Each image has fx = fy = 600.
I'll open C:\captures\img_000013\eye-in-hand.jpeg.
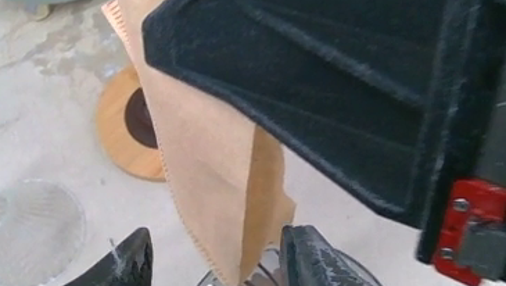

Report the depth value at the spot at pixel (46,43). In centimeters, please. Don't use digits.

fifty-seven centimetres

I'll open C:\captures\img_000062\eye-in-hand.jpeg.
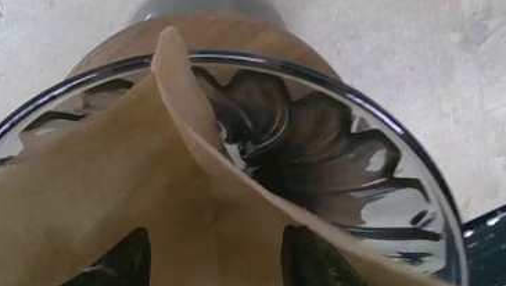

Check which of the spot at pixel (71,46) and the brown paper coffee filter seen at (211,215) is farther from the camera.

the spot at pixel (71,46)

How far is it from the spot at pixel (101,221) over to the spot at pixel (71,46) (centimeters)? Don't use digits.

eighteen centimetres

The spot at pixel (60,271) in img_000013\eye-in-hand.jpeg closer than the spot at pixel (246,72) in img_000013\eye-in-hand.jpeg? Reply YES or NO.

NO

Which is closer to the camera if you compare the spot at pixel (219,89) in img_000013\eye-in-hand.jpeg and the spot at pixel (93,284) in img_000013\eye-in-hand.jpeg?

the spot at pixel (93,284) in img_000013\eye-in-hand.jpeg

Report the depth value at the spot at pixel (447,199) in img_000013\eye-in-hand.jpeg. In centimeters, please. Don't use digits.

eight centimetres

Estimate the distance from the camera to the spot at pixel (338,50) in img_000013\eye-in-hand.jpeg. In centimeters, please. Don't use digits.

eleven centimetres

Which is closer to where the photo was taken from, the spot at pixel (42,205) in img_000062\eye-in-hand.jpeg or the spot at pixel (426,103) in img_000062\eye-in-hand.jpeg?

the spot at pixel (42,205) in img_000062\eye-in-hand.jpeg

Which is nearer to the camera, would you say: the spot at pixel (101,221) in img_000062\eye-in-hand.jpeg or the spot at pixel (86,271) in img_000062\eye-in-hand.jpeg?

the spot at pixel (86,271) in img_000062\eye-in-hand.jpeg

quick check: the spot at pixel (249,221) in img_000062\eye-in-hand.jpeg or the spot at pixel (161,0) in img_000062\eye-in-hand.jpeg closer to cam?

the spot at pixel (249,221) in img_000062\eye-in-hand.jpeg

